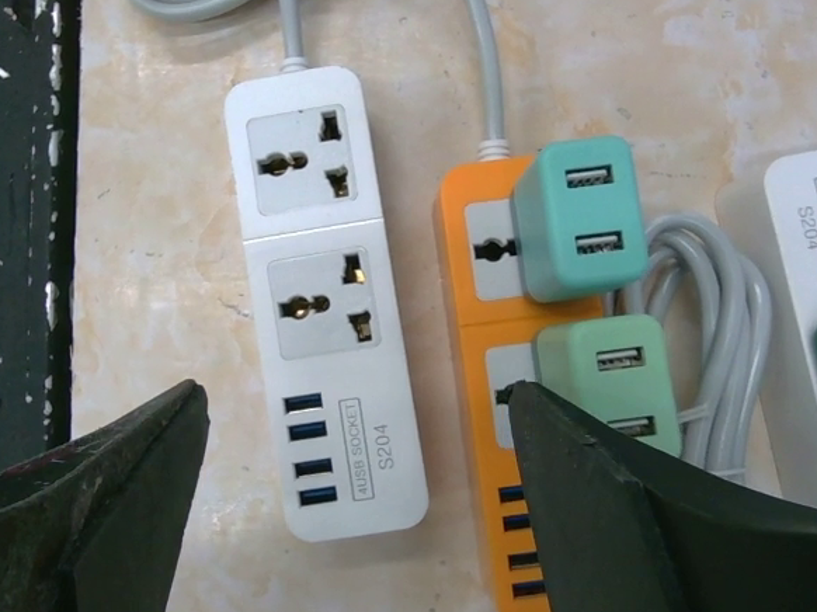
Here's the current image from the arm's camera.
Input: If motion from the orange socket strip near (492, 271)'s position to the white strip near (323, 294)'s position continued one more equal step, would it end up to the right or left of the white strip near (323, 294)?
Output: left
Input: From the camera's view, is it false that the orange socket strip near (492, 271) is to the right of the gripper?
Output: no
